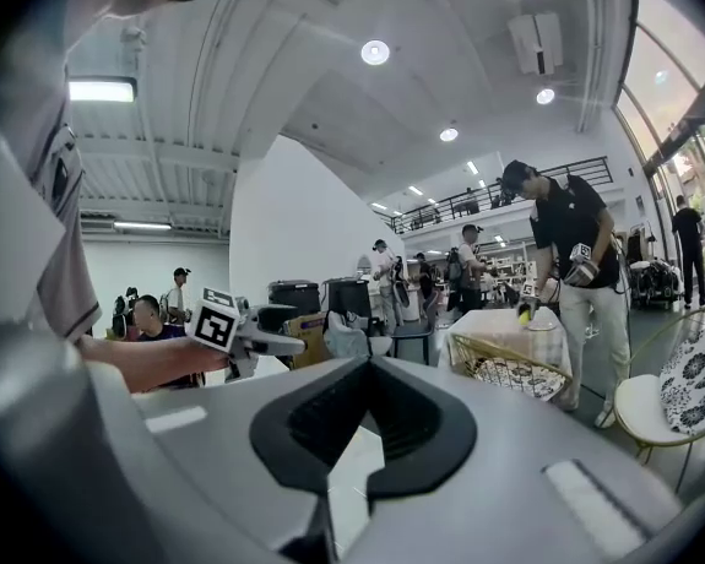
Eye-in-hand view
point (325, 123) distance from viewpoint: 4.27 m
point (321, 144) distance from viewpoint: 5.18 m
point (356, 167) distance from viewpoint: 6.50 m
